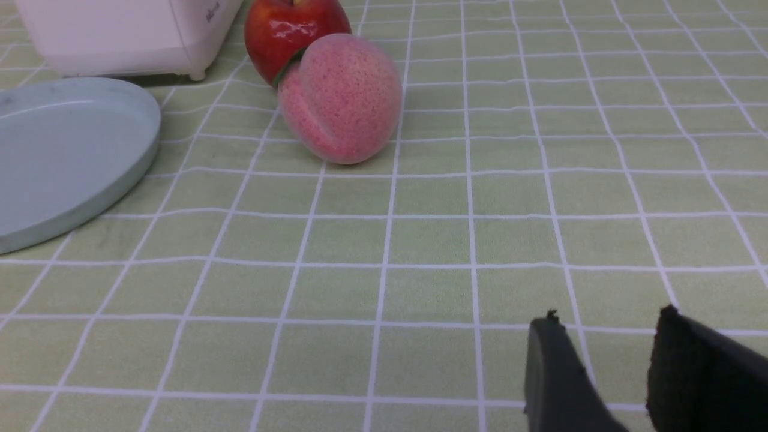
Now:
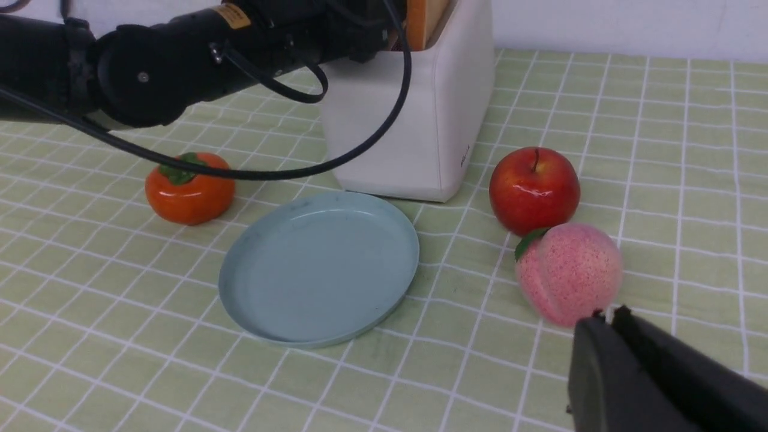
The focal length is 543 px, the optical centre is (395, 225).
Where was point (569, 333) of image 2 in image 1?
[357, 174]
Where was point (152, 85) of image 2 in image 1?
moved
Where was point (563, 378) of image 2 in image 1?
[351, 216]
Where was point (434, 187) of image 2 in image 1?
[175, 46]
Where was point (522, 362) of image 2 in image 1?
[302, 211]
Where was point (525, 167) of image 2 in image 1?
[281, 0]
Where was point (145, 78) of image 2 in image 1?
moved
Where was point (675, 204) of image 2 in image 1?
[458, 49]
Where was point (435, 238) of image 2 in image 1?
[189, 115]
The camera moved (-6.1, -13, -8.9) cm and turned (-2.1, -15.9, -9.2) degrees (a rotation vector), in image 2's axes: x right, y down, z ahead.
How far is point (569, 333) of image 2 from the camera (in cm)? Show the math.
Match in image 1: (357, 174)
Lens distortion: small
Without the rotation = (357, 174) rotated by (2.1, 15.9, 9.2) degrees = (520, 159)
Shift in y = 159 - 333 = -174 px
Pixels from centre = 159 - 225 = -66 px
Depth = (focal length * move down - pixels from centre * move ahead) / shift = (543 * (-13) - (-66) * (-8.9)) / (-174) = (-7059 - 587.4) / (-174) = -7646.4 / (-174) = 43.9 cm
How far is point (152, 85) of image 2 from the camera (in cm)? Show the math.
Match in image 1: it moved, so can't triangulate
Estimated depth: about 33.7 cm
